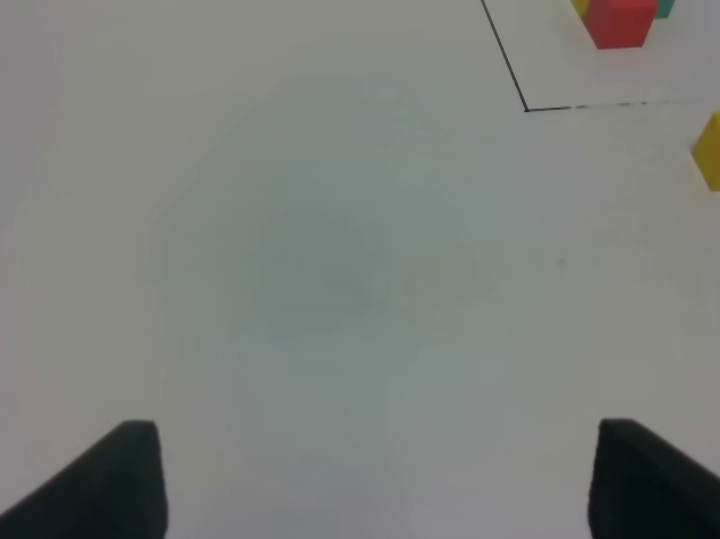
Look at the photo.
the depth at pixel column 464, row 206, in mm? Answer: ~473 mm.
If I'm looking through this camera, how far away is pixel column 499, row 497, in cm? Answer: ~35.3 cm.
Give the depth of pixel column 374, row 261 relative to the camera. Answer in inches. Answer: ~17.4 in.
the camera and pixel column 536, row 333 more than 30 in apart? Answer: No.
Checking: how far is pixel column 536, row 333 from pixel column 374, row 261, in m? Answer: ~0.109 m.
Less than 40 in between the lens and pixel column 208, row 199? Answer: Yes.
